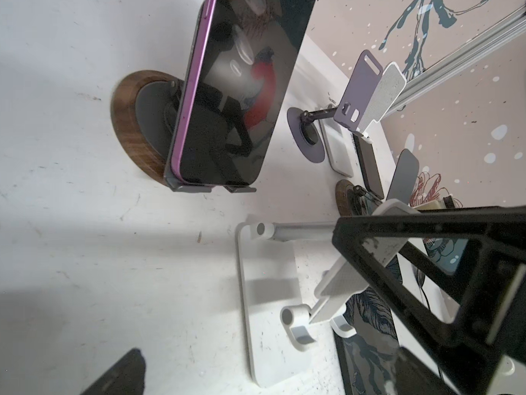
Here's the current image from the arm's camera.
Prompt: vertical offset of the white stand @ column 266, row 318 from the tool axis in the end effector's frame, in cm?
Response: down 7.2

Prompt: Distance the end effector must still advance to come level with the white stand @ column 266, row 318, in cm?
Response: 8.2

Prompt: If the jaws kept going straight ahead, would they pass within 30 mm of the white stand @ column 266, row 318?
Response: no

